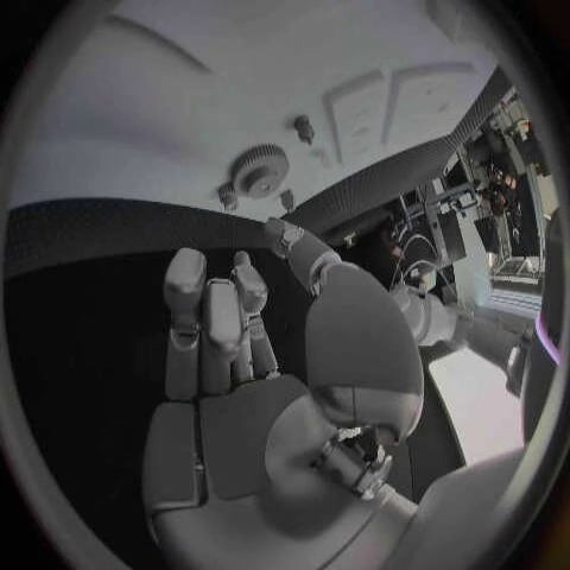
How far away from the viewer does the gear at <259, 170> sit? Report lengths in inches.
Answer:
5.2in
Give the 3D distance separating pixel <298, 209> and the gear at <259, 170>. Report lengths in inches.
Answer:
7.7in
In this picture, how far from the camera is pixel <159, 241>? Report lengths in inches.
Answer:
7.3in
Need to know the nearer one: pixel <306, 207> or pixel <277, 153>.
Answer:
Pixel <277, 153>
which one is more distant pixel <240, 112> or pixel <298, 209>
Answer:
Pixel <298, 209>
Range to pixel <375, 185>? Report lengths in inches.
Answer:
12.5in
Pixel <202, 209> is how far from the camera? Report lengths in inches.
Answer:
6.9in
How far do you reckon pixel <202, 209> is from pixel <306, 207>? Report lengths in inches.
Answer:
8.4in
